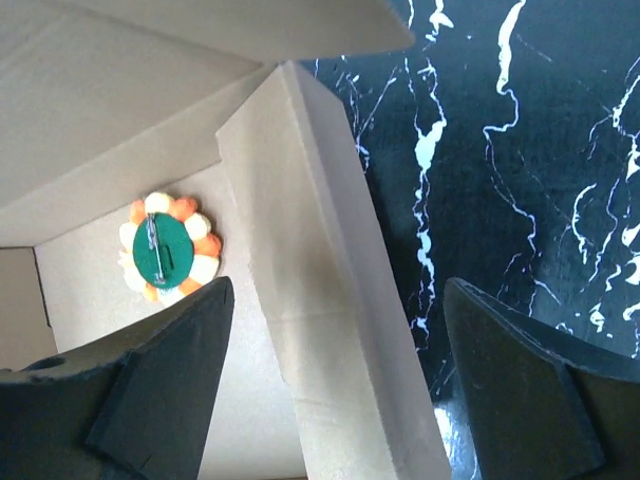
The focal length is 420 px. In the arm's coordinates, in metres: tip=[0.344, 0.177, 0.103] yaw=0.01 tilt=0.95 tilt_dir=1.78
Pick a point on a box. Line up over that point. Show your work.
Box: pixel (128, 70)
Where the gripper would land: (341, 285)
Offset right in the picture ≈ -0.054 m
Offset up in the picture ≈ 0.069 m
Picture right, in the arm's axes = (cos(yaw), sin(yaw)) = (cos(0.01), sin(0.01)) = (1.000, 0.010)
Picture up, in the arm's axes = (-sin(yaw), cos(yaw)) = (-0.010, 1.000)
Move = offset right · picture right + offset up · picture up = -0.054 · (1.000, 0.010) + 0.069 · (-0.010, 1.000) = (-0.055, 0.068) m
New position = tip + move = (0.344, 0.177) + (-0.055, 0.068) = (0.289, 0.245) m
Distance to move = √((-0.055)² + 0.068²) = 0.087 m
Lined up before moving (within 0.02 m)? 0.087 ≥ 0.02, so no
